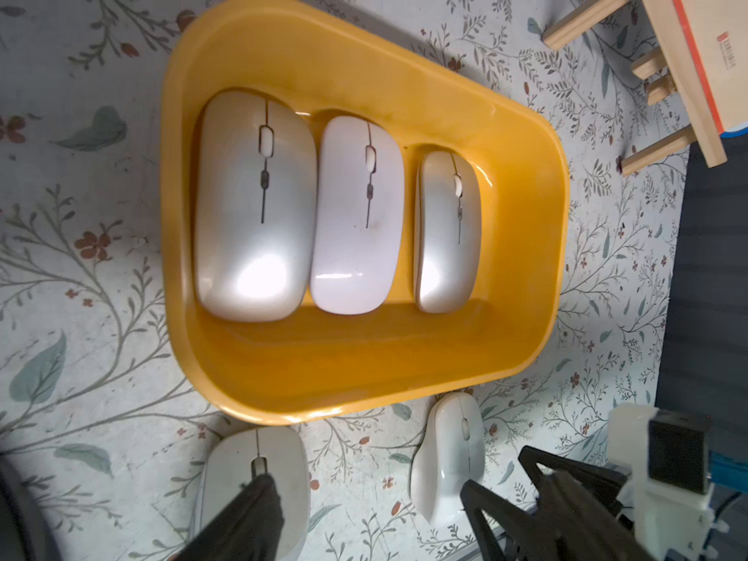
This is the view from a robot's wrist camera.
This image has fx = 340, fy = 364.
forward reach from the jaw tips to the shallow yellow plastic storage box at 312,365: 9 cm
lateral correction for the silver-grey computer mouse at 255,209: 7 cm to the left
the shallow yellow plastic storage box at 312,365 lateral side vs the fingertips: left
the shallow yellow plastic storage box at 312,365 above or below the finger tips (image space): above
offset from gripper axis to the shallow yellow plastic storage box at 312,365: 5 cm to the left, then 3 cm down
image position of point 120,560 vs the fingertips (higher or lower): lower
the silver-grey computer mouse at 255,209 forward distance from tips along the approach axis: 10 cm
